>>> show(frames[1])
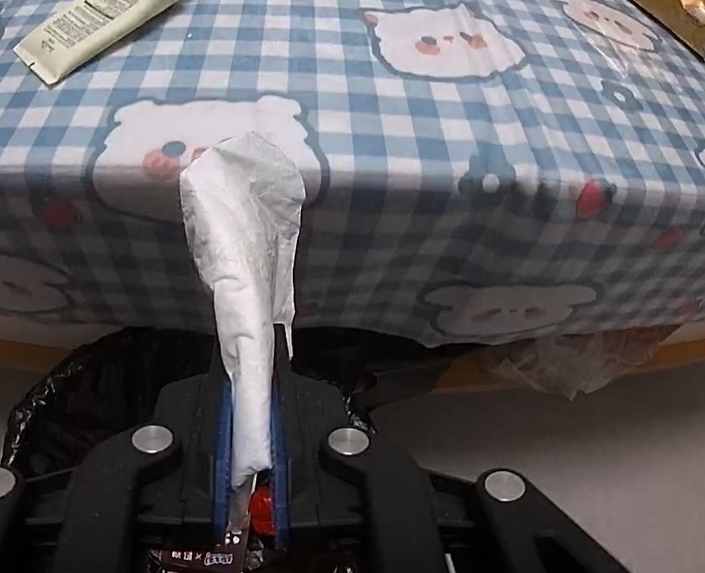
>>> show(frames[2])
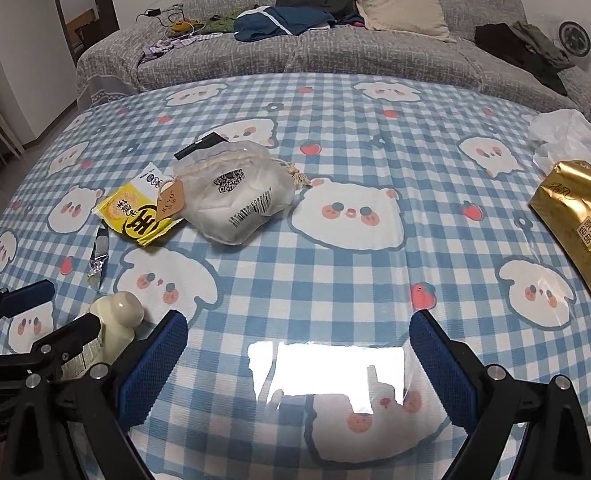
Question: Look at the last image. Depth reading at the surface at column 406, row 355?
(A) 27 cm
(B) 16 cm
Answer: (B) 16 cm

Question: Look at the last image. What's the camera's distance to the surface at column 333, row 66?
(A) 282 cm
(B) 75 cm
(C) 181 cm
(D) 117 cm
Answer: (B) 75 cm

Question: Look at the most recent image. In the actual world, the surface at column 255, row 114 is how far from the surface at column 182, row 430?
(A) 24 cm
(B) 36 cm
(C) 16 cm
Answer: (B) 36 cm

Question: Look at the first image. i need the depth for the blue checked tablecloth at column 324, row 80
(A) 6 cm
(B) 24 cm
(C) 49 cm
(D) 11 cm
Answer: (B) 24 cm

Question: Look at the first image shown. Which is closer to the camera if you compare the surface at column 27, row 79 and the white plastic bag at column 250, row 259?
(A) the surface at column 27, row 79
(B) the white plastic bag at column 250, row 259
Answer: (B) the white plastic bag at column 250, row 259

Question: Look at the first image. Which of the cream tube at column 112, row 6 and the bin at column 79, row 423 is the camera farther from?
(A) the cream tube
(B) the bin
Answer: (B) the bin

